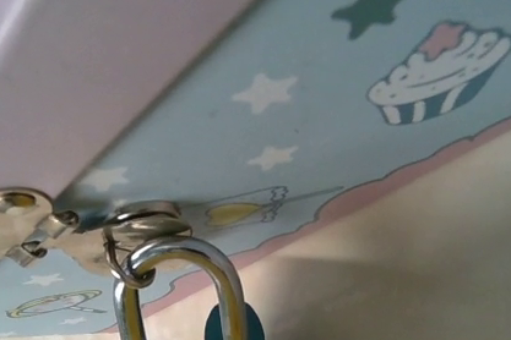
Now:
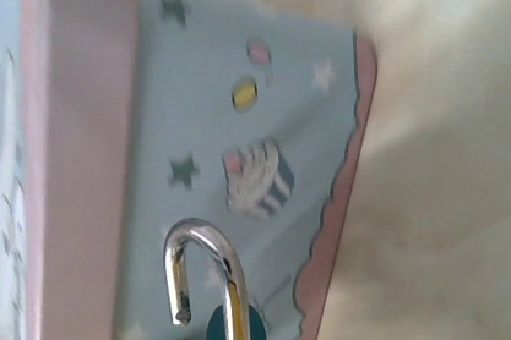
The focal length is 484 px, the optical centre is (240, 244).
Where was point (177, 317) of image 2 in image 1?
moved
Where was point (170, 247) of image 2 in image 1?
moved
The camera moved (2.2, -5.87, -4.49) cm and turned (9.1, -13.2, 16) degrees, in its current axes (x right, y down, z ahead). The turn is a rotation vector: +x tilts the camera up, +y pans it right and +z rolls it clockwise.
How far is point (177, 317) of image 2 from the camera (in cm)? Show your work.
Match in image 1: it moved, so can't triangulate
Estimated depth ≈ 10.2 cm
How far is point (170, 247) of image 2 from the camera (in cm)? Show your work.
Match in image 1: it moved, so can't triangulate
Estimated depth ≈ 9.2 cm
